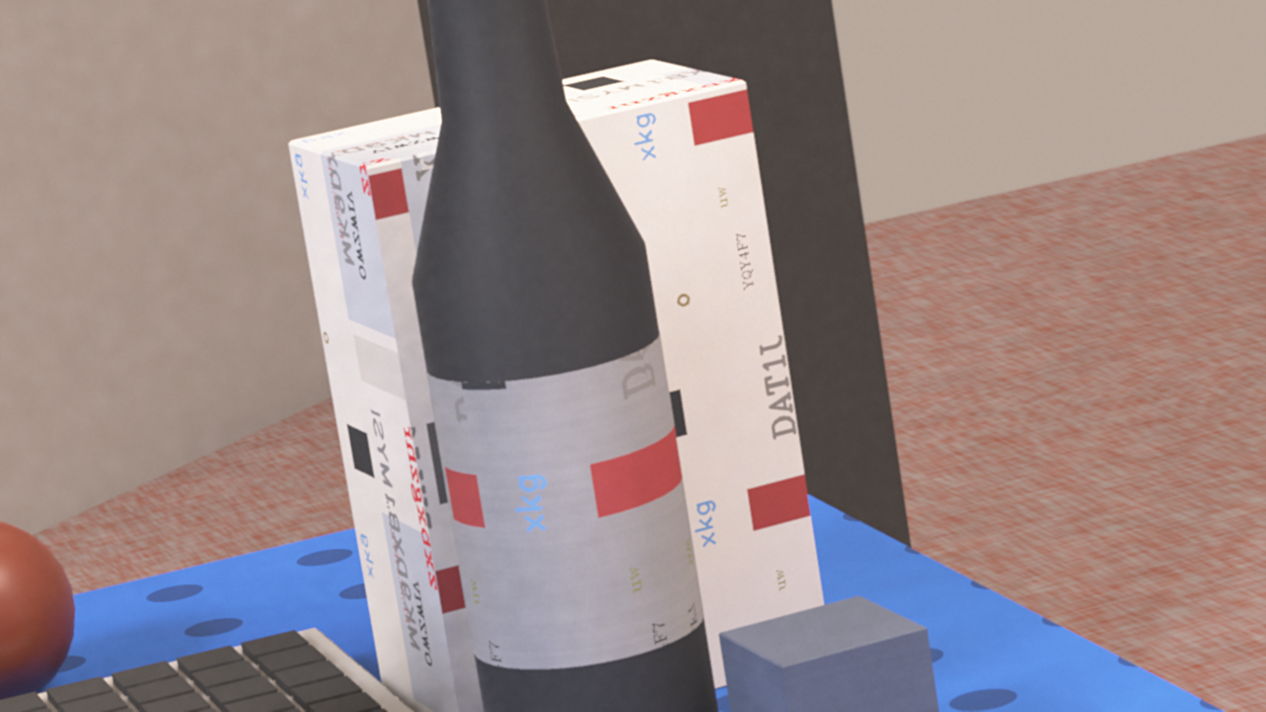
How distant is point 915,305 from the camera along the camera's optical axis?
5586mm

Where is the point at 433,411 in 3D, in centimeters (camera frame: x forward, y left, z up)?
(118.6, 5.0, -1.4)

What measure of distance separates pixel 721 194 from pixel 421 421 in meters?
0.102

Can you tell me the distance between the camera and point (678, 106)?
1.244 meters

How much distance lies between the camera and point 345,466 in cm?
128.6

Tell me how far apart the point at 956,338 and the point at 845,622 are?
4220 mm

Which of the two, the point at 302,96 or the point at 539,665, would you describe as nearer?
the point at 539,665

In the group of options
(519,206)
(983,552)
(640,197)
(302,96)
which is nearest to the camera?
(519,206)

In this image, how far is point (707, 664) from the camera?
1200 millimetres

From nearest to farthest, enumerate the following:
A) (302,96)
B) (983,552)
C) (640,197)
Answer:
(640,197) → (983,552) → (302,96)

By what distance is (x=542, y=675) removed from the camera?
3.867 feet

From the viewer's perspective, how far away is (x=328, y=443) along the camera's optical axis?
5.357 meters

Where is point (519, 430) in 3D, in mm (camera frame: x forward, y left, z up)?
(1163, 28, -19)

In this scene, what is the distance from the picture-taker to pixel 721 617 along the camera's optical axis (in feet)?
4.170

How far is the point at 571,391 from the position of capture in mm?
1160

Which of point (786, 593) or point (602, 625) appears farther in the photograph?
point (786, 593)

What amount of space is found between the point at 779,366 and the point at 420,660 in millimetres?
125

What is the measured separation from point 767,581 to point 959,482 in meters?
3.508

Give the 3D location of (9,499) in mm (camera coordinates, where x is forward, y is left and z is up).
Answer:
(5121, 682, -157)

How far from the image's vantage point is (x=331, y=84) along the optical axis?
5.585 m

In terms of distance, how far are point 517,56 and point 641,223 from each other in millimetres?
100

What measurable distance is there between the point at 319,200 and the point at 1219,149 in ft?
16.509

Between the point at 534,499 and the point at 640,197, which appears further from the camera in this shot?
the point at 640,197
